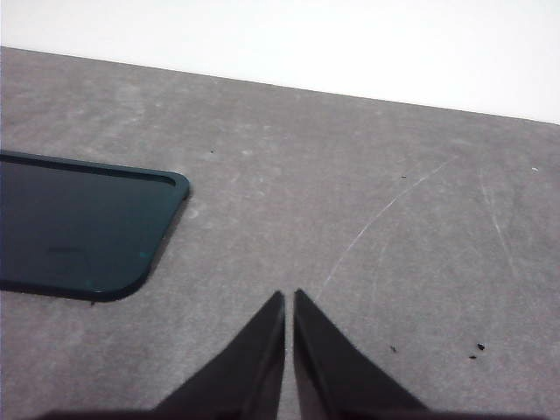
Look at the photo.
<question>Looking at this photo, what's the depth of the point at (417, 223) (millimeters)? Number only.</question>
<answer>381</answer>
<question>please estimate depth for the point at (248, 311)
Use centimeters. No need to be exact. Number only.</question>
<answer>26</answer>
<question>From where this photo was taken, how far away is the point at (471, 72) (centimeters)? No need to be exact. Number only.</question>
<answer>66</answer>
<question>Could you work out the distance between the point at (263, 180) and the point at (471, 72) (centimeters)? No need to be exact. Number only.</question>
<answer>46</answer>
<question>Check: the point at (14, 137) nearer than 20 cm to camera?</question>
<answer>Nope</answer>
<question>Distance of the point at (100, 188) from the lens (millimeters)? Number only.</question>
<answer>356</answer>
